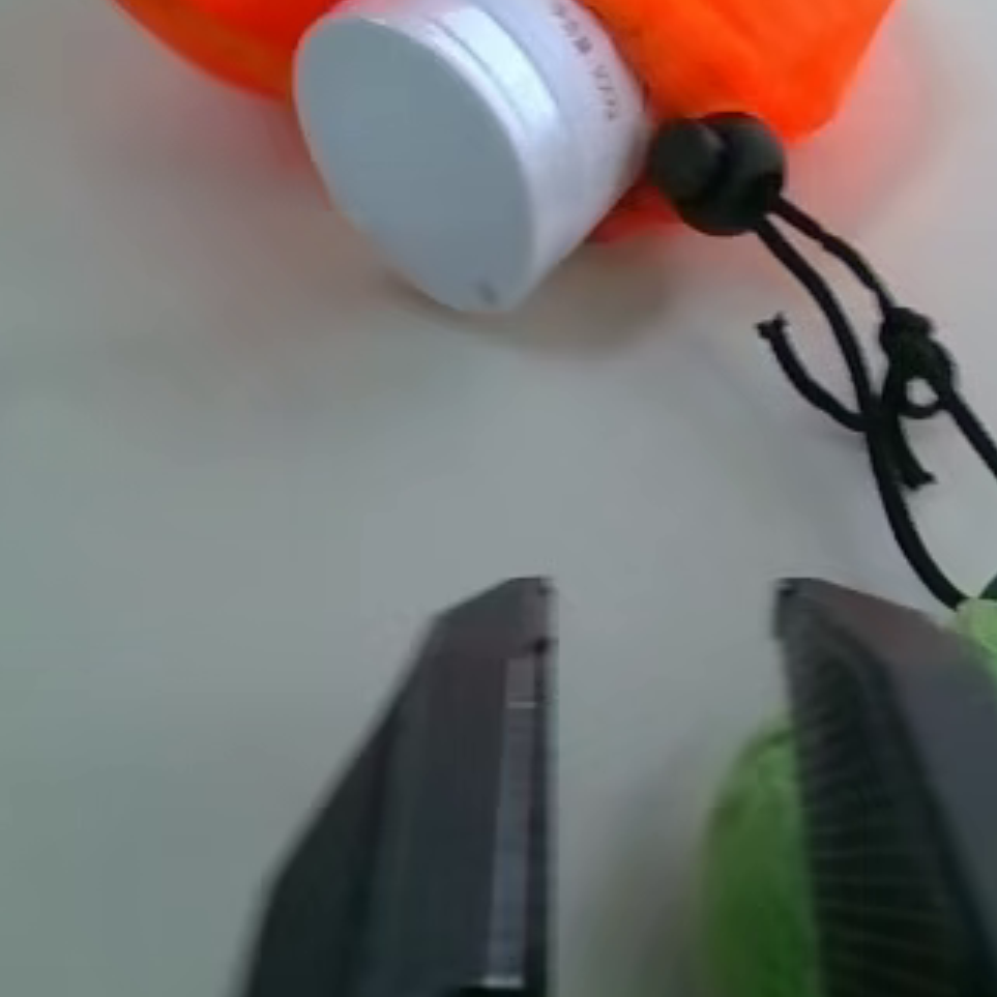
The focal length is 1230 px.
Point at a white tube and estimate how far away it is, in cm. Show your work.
Pixel: (473, 107)
Edges: (354, 226), (576, 4)
Apparent size = √((576 - 354)² + (226 - 4)²) = 314 px
Physical size ≈ 4.3 cm
Distance = focal length × physical size / apparent size = 1230 × 4.3 / 314 = 16.8 cm
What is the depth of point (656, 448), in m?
0.160
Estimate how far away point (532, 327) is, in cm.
17.6
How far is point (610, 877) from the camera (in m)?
0.106
